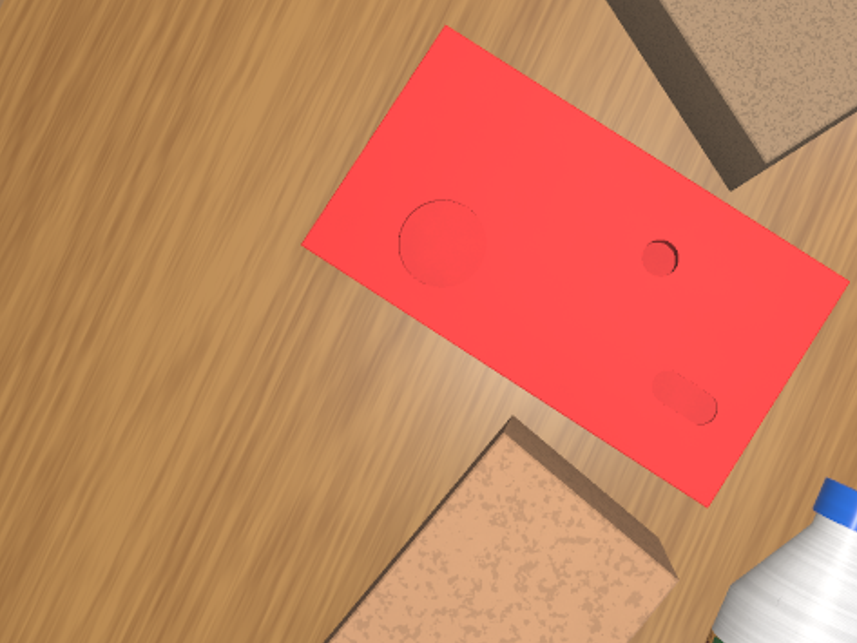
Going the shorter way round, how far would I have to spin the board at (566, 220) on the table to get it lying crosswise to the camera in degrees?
approx. 33°
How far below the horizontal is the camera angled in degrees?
approx. 84°
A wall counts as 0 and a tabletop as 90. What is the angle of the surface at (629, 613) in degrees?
approx. 90°
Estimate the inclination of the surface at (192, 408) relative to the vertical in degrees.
approx. 90°
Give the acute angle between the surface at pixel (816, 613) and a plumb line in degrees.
approx. 59°
